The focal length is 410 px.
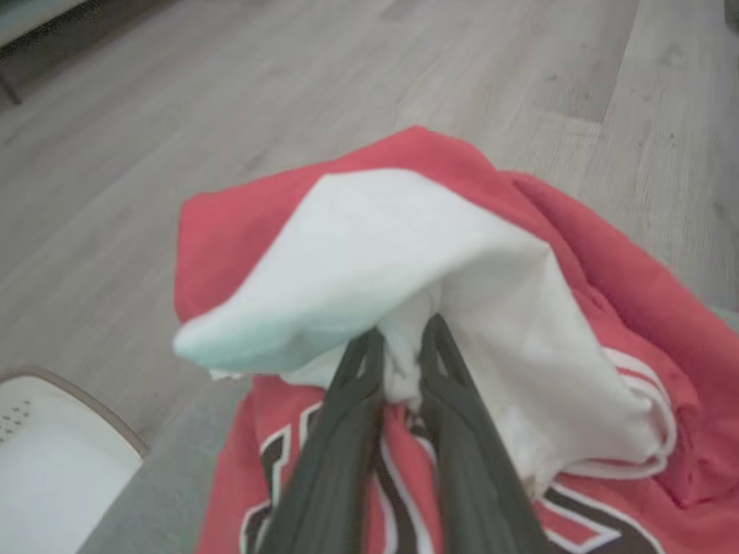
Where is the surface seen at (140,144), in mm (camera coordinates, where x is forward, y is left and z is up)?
(1069, 569, 330)

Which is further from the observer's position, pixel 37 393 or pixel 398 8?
pixel 398 8

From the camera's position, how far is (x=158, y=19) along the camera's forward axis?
1.554 metres

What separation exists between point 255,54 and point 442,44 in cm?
56.1

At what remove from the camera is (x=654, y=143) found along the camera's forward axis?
32.52 inches

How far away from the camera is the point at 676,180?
758mm

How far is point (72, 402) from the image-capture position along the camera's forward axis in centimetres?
51.7

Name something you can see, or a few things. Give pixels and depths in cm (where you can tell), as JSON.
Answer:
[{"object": "wooden floor", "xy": [282, 71], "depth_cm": 120.2}, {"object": "garment", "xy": [619, 323]}]

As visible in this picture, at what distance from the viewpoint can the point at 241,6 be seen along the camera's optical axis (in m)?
1.531

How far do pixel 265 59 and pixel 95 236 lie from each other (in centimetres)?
72.1

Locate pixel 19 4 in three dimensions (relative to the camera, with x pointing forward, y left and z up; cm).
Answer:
(125.0, 103.5, 80.6)

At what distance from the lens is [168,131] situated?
3.582 feet

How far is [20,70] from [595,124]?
1.798 meters

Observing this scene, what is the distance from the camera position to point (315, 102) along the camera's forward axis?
1080 mm

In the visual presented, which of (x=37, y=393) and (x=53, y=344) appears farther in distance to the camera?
(x=53, y=344)

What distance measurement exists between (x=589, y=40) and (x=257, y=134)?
93.6cm

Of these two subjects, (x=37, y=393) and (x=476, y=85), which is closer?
(x=37, y=393)

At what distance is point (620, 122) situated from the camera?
0.881m
